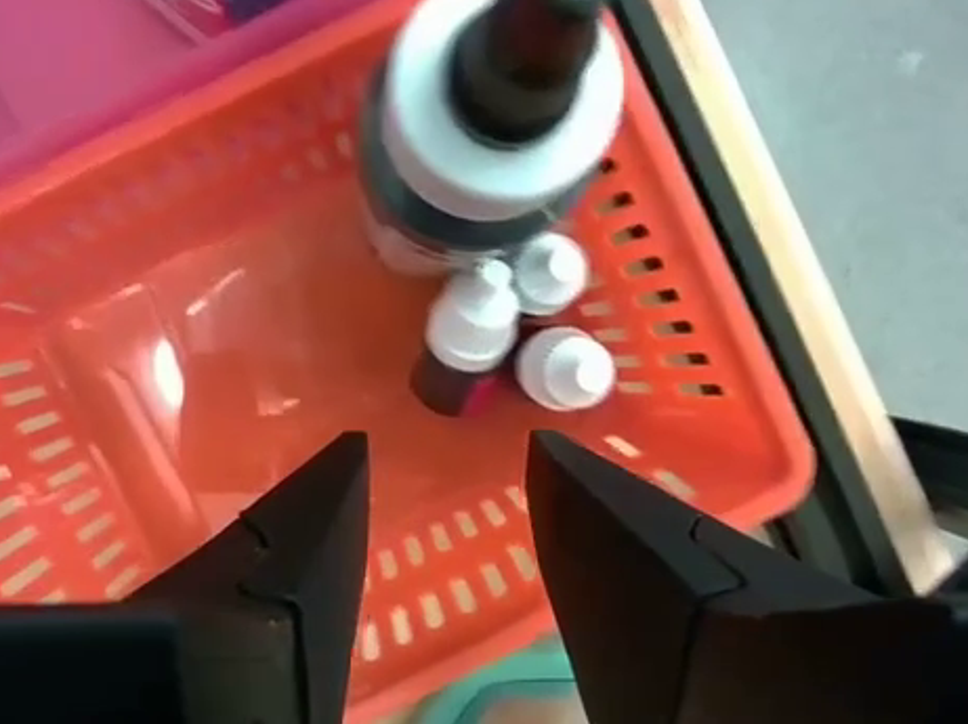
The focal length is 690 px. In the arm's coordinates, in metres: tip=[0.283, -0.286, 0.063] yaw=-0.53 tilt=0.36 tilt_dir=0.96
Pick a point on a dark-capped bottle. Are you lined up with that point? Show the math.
Dark-capped bottle: at (490, 114)
Going straight down, the gripper lands at: (432, 423)
Offset right in the picture ~ -0.001 m
Offset up in the picture ~ 0.043 m
Picture right, in the arm's axes = (cos(yaw), sin(yaw)) = (cos(-0.53), sin(-0.53)) = (0.863, -0.506)
Picture up, in the arm's axes = (-sin(yaw), cos(yaw)) = (0.506, 0.863)
Move = offset right * picture right + offset up * picture up = -0.001 * (0.863, -0.506) + 0.043 * (0.506, 0.863) = (0.021, 0.038) m
Target = tip + move = (0.283, -0.286) + (0.021, 0.038) = (0.304, -0.248) m
Length of the move = sqrt(0.021**2 + 0.038**2) = 0.043 m
Lined up (within 0.02 m)? 0.043 >= 0.02, so no
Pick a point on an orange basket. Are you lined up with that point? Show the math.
Orange basket: at (45, 460)
Going straight down, the gripper lands at: (432, 423)
Offset right in the picture ~ -0.089 m
Offset up in the picture ~ -0.007 m
Picture right, in the arm's axes = (cos(yaw), sin(yaw)) = (cos(-0.53), sin(-0.53)) = (0.863, -0.506)
Picture up, in the arm's axes = (-sin(yaw), cos(yaw)) = (0.506, 0.863)
Move = offset right * picture right + offset up * picture up = -0.089 * (0.863, -0.506) + (-0.007) * (0.506, 0.863) = (-0.080, 0.039) m
Target = tip + move = (0.283, -0.286) + (-0.080, 0.039) = (0.203, -0.247) m
Length of the move = sqrt((-0.080)**2 + 0.039**2) = 0.089 m
Lined up (within 0.02 m)? 0.089 >= 0.02, so no
